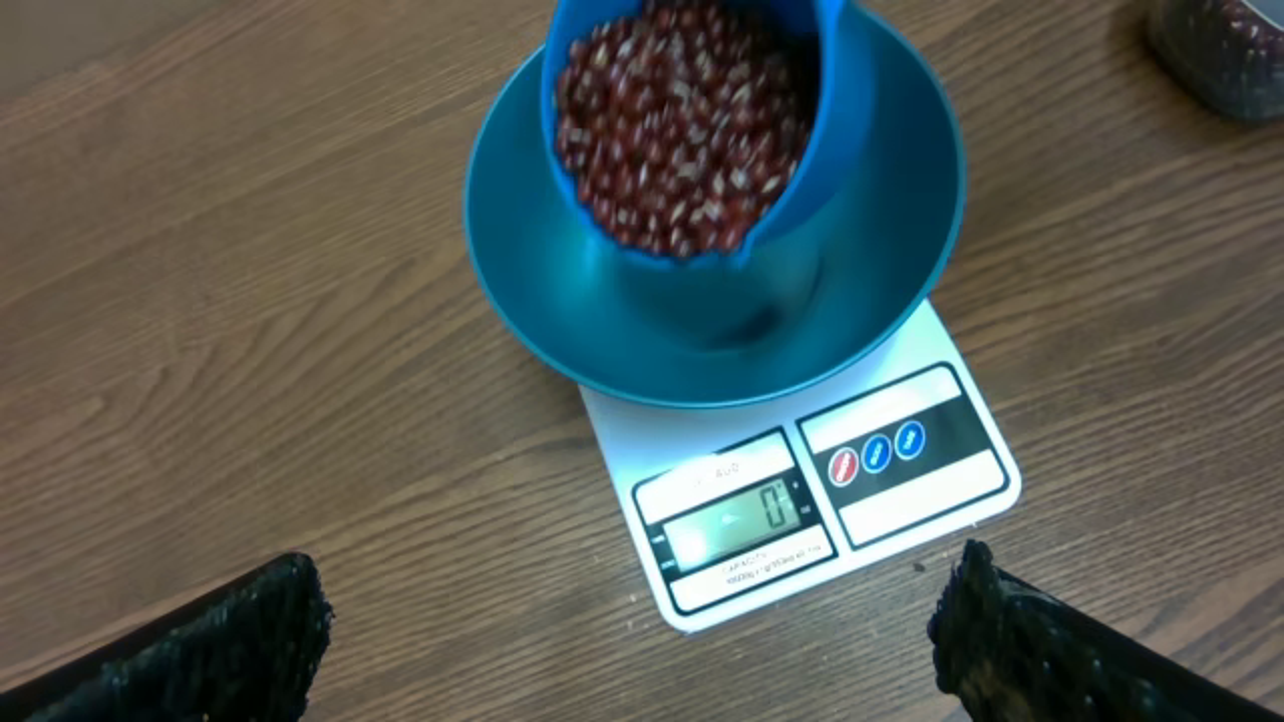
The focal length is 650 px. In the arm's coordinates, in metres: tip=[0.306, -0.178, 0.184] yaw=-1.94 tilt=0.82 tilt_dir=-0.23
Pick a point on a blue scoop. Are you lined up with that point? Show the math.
Blue scoop: pixel (845, 107)
Where the gripper would land if it went straight down: (703, 600)
Offset right in the picture ≈ 0.045 m
Offset up in the picture ≈ 0.113 m
Picture right, in the arm's axes = (cos(yaw), sin(yaw)) = (cos(-1.94), sin(-1.94)) = (-0.361, -0.933)
Picture up, in the arm's axes = (-sin(yaw), cos(yaw)) = (0.933, -0.361)
Move = offset right × picture right + offset up × picture up = 0.045 × (-0.361, -0.933) + 0.113 × (0.933, -0.361) = (0.089, -0.083) m
Target = tip + move = (0.306, -0.178) + (0.089, -0.083) = (0.395, -0.261) m
Distance to move = √(0.089² + (-0.083)²) = 0.122 m
Lined up (within 0.02 m)? 0.122 ≥ 0.02, so no
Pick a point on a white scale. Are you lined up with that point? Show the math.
White scale: pixel (783, 490)
Where the gripper would land if it went straight down: (703, 600)
Offset right in the picture ≈ 0.034 m
Offset up in the picture ≈ 0.042 m
Picture right, in the arm's axes = (cos(yaw), sin(yaw)) = (cos(-1.94), sin(-1.94)) = (-0.361, -0.933)
Picture up, in the arm's axes = (-sin(yaw), cos(yaw)) = (0.933, -0.361)
Move = offset right × picture right + offset up × picture up = 0.034 × (-0.361, -0.933) + 0.042 × (0.933, -0.361) = (0.027, -0.047) m
Target = tip + move = (0.306, -0.178) + (0.027, -0.047) = (0.333, -0.225) m
Distance to move = √(0.027² + (-0.047)²) = 0.054 m
Lined up (within 0.02 m)? 0.054 ≥ 0.02, so no
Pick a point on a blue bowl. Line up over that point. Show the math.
Blue bowl: pixel (719, 337)
Where the gripper would land if it went straight down: (703, 600)
Offset right in the picture ≈ 0.010 m
Offset up in the picture ≈ 0.104 m
Picture right, in the arm's axes = (cos(yaw), sin(yaw)) = (cos(-1.94), sin(-1.94)) = (-0.361, -0.933)
Picture up, in the arm's axes = (-sin(yaw), cos(yaw)) = (0.933, -0.361)
Move = offset right × picture right + offset up × picture up = 0.010 × (-0.361, -0.933) + 0.104 × (0.933, -0.361) = (0.093, -0.047) m
Target = tip + move = (0.306, -0.178) + (0.093, -0.047) = (0.399, -0.225) m
Distance to move = √(0.093² + (-0.047)²) = 0.104 m
Lined up to begin with (within 0.02 m)? 0.104 ≥ 0.02, so no
